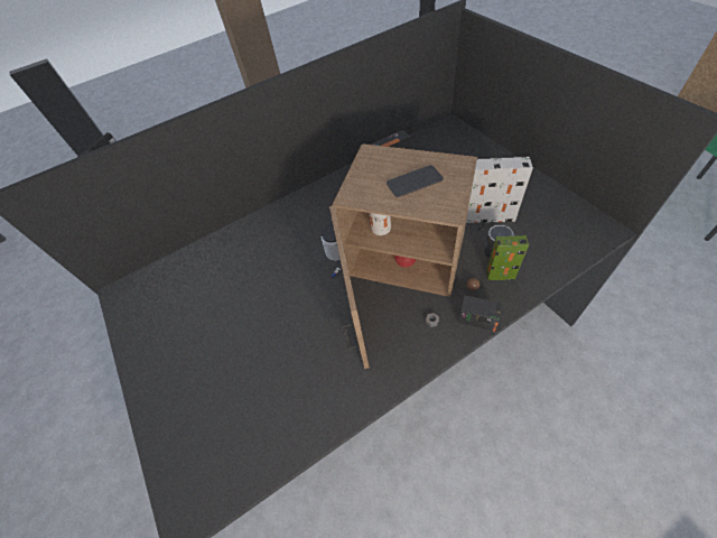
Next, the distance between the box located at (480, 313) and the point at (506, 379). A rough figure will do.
~85cm.
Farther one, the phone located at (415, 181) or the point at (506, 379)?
The point at (506, 379).
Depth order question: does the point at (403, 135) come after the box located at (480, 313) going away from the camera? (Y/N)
Y.
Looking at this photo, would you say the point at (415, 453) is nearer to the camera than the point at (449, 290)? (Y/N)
N.
